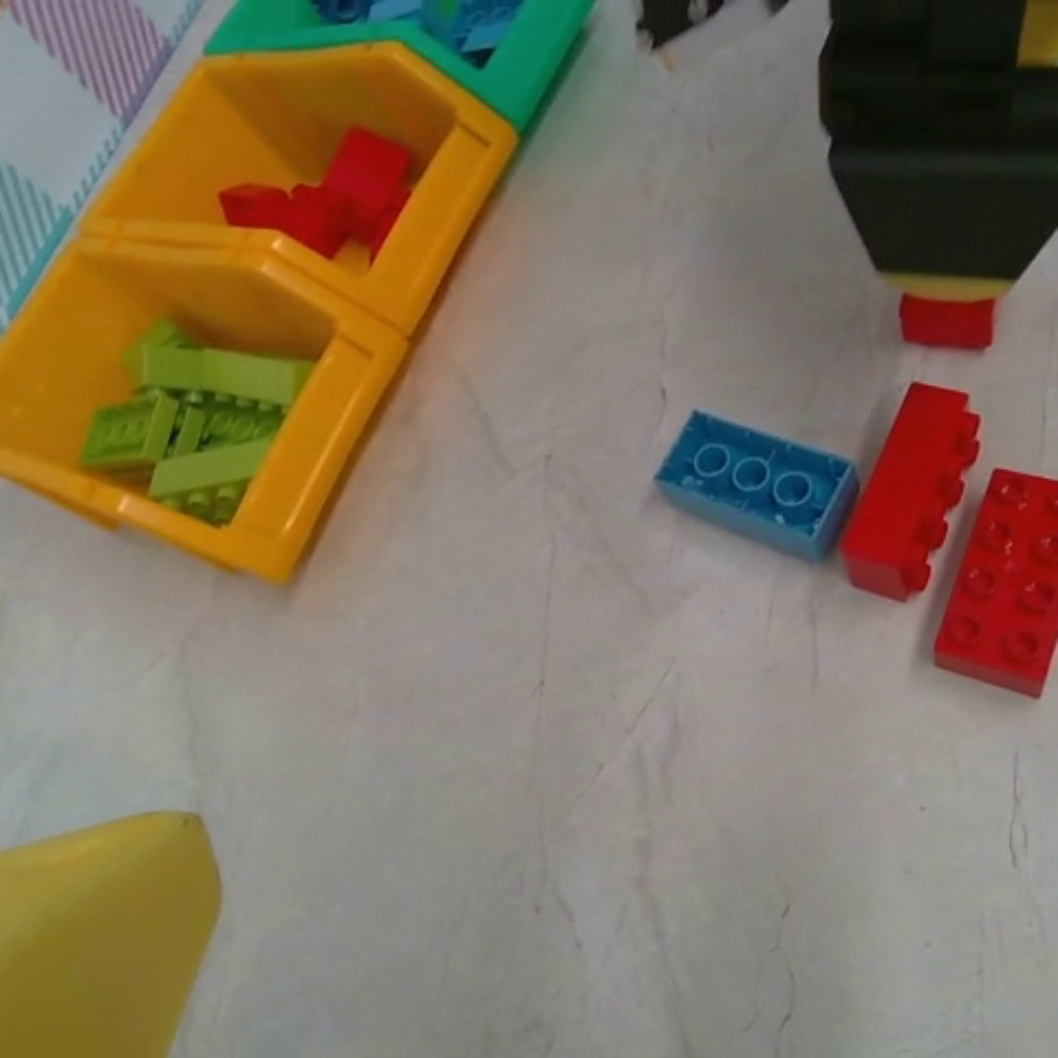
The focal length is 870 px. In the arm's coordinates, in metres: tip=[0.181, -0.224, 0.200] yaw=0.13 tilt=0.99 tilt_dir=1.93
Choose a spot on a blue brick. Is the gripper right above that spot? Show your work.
Blue brick: pixel (772, 490)
Spot straight below the gripper: (863, 943)
Gap right in the image ≈ -0.009 m
Gap up in the image ≈ 0.138 m
Image right, in the arm's axes = (cos(yaw), sin(yaw)) = (cos(0.13), sin(0.13)) = (0.992, 0.130)
Image up, in the arm's axes = (-sin(yaw), cos(yaw)) = (-0.130, 0.992)
Move = gap right * image right + gap up * image up = -0.009 * (0.992, 0.130) + 0.138 * (-0.130, 0.992) = (-0.027, 0.136) m
Goal = tip + move = (0.181, -0.224) + (-0.027, 0.136) = (0.154, -0.088) m
Distance to move = sqrt((-0.027)^2 + 0.136^2) = 0.139 m
Lined up (within 0.02 m)? 0.139 >= 0.02, so no
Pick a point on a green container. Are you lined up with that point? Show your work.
Green container: pixel (512, 82)
Spot straight below the gripper: (863, 943)
Gap right in the image ≈ -0.110 m
Gap up in the image ≈ 0.374 m
Image right, in the arm's axes = (cos(yaw), sin(yaw)) = (cos(0.13), sin(0.13)) = (0.992, 0.130)
Image up, in the arm's axes = (-sin(yaw), cos(yaw)) = (-0.130, 0.992)
Move = gap right * image right + gap up * image up = -0.110 * (0.992, 0.130) + 0.374 * (-0.130, 0.992) = (-0.158, 0.357) m
Goal = tip + move = (0.181, -0.224) + (-0.158, 0.357) = (0.023, 0.133) m
Distance to move = sqrt((-0.158)^2 + 0.357^2) = 0.390 m
Lined up (within 0.02 m)? 0.390 >= 0.02, so no
